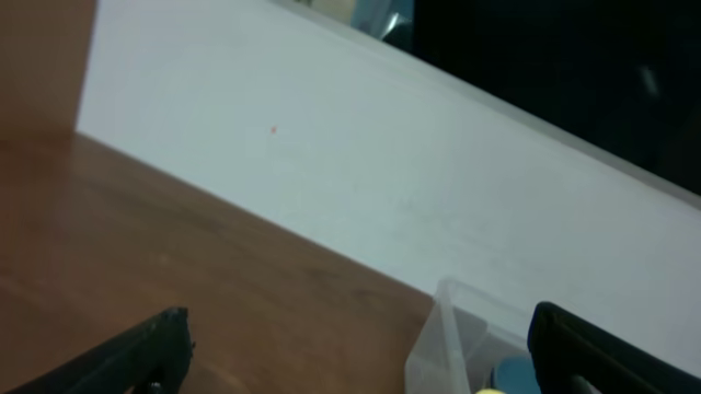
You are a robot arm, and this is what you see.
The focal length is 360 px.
Question: Next target the container at (475,328): what gripper-frame move gets the fingertips there?
Answer: 163 mm right / 290 mm down / 274 mm forward

